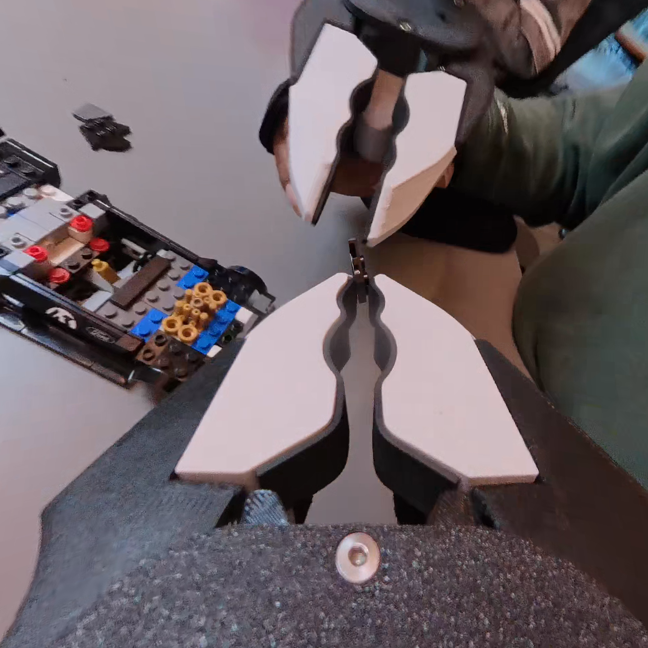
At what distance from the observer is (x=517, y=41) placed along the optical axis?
2.027ft

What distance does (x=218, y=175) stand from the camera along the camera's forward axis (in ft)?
0.877

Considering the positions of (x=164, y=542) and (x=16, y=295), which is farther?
(x=16, y=295)

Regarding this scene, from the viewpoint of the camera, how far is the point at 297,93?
5.47 inches

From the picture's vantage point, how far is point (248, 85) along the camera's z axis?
0.331 meters

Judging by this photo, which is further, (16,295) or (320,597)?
(16,295)

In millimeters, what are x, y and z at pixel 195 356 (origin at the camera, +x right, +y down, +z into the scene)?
(-57, 14, 176)

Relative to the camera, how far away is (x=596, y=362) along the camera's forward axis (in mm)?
235

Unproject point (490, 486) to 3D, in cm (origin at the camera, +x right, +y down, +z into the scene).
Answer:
(2.9, 2.8, 6.1)

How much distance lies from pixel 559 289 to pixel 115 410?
0.301 m

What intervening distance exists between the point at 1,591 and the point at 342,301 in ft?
0.504

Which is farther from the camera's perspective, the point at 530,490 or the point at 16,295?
the point at 16,295

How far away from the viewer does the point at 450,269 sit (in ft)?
1.027

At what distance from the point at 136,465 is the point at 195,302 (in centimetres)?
12.1

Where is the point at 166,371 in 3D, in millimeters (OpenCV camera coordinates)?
(-67, 20, 170)

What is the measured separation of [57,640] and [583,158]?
434mm

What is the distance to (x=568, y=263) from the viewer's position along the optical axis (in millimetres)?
266

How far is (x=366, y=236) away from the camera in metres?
0.136

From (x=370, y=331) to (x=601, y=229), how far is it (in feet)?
0.613

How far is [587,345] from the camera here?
0.242 metres
